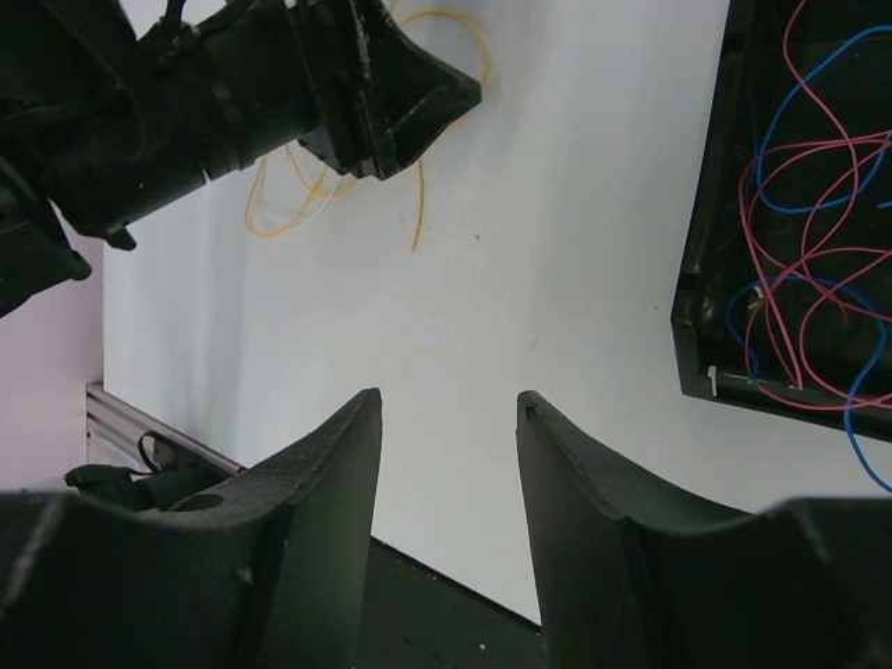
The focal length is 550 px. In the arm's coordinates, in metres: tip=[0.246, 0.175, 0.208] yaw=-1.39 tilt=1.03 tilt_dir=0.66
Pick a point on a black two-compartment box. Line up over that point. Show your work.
Black two-compartment box: at (754, 82)
Spot straight below the gripper: (658, 361)
Offset right in the image: about 0.056 m
Offset up in the image: about 0.117 m
Image right, in the arm's axes = (cos(yaw), sin(yaw)) = (cos(-1.39), sin(-1.39)) = (0.180, -0.984)
Image up, in the arm's axes = (-sin(yaw), cos(yaw)) = (0.984, 0.180)
Move = offset right * image right + offset up * image up = 0.056 * (0.180, -0.984) + 0.117 * (0.984, 0.180) = (0.125, -0.034) m
New position = tip + move = (0.246, 0.175) + (0.125, -0.034) = (0.371, 0.141) m
Length of the move = sqrt(0.125^2 + (-0.034)^2) = 0.130 m
Already lined up (within 0.02 m)? 0.130 >= 0.02, so no
